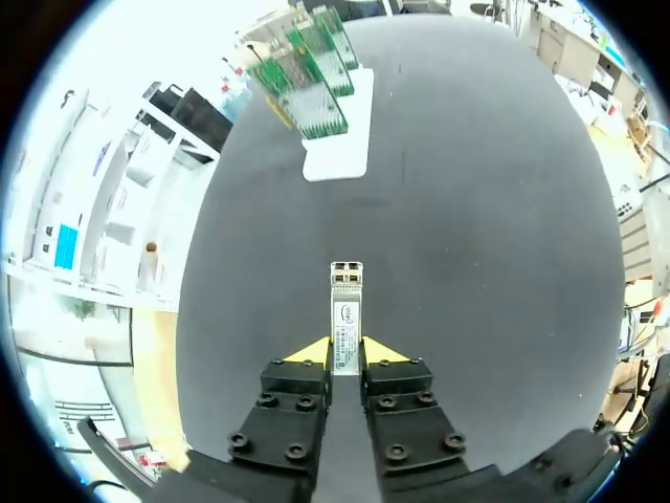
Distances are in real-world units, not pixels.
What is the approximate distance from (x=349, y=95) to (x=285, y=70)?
0.123 meters

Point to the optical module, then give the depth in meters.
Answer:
[348,302], 0.108 meters

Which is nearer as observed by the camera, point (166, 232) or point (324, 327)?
point (324, 327)

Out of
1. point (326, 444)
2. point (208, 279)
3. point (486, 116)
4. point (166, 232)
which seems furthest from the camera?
point (166, 232)

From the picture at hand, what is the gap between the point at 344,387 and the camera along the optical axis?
0.191 m

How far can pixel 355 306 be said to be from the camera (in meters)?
0.108

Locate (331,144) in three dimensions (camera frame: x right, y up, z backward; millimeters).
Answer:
(-16, 130, -233)

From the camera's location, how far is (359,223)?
0.743 feet

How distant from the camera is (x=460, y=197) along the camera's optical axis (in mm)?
198

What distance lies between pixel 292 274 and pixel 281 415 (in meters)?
0.184

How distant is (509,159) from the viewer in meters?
0.185

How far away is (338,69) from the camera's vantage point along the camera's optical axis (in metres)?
0.192

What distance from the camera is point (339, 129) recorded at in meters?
0.211

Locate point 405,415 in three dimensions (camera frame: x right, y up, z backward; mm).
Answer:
(22, -57, -62)

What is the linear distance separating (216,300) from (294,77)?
28.9cm

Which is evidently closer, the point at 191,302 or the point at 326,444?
the point at 326,444

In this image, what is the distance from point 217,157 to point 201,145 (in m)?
0.183

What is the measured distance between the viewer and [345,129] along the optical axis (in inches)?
8.39
